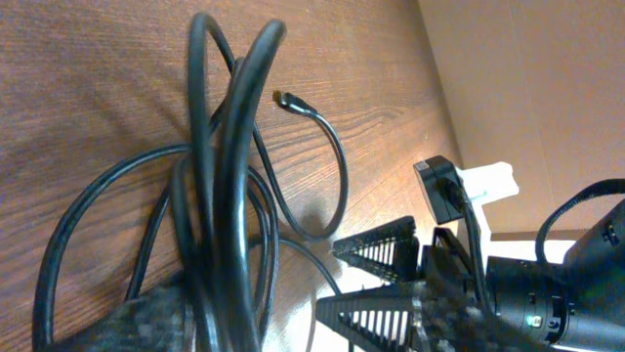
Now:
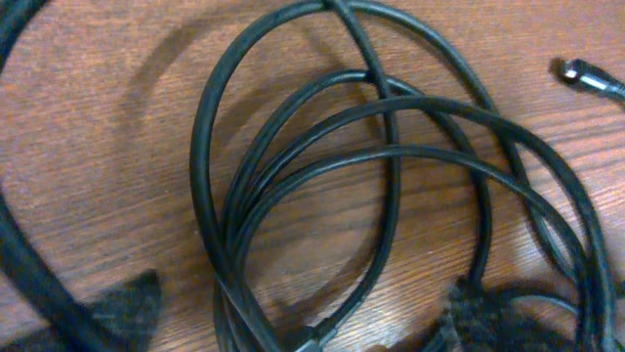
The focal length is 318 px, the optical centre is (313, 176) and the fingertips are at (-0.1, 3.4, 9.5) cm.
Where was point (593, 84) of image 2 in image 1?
[297, 109]
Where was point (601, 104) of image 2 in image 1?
[305, 120]
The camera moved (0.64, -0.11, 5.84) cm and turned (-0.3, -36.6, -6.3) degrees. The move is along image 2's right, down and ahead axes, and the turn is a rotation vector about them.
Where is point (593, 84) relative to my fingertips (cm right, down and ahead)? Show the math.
In image 1: (297, 109)
Lens distortion: too large to triangulate
Depth: about 18.3 cm
Right of the camera: about 16.3 cm
Down from the camera: about -5.4 cm
Offset = (right, down, depth) - fingertips = (16.3, -5.4, 18.3) - (-0.1, 3.4, 9.5) = (16.4, -8.8, 8.8) cm
If I closed now, would that point be between the fingertips? no
